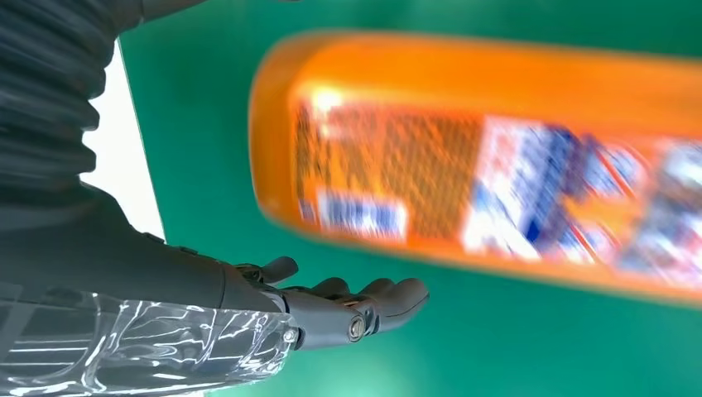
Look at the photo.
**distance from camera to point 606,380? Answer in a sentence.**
That's 214 mm.

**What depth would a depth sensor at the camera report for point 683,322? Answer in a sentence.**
Point 683,322 sits about 189 mm away.

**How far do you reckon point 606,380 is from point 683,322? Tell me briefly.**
Straight line: 55 mm.

